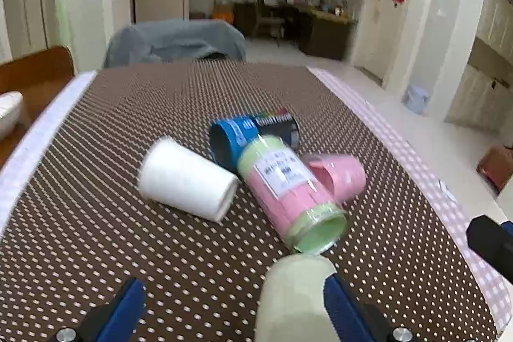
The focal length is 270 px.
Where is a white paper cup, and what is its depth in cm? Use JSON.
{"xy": [176, 177], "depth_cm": 26.3}
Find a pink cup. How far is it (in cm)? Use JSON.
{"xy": [340, 173], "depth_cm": 28.3}
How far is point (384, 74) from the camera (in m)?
3.023
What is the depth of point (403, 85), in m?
2.477
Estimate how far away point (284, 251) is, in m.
0.275
